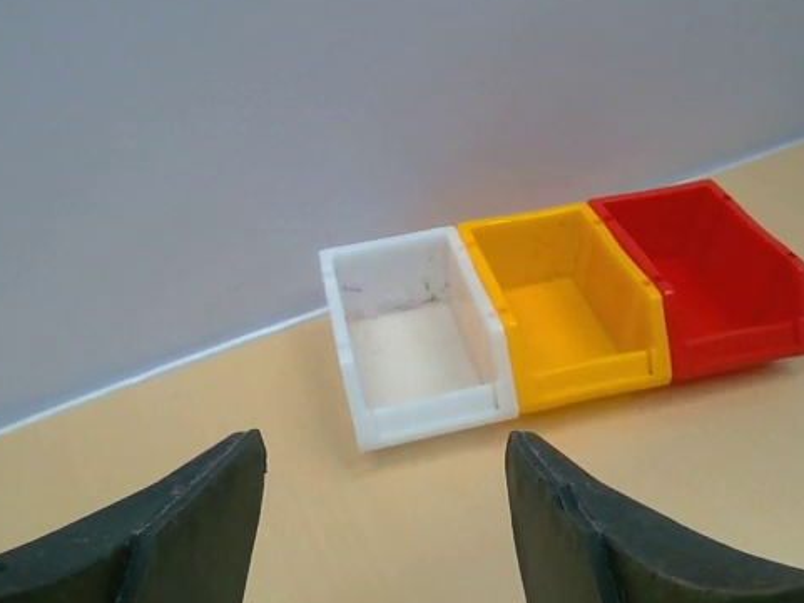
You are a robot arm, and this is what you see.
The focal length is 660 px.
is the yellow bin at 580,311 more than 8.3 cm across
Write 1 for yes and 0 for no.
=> 1
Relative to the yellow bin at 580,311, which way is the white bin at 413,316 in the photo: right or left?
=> left
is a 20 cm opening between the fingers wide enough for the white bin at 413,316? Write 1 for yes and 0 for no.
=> 1
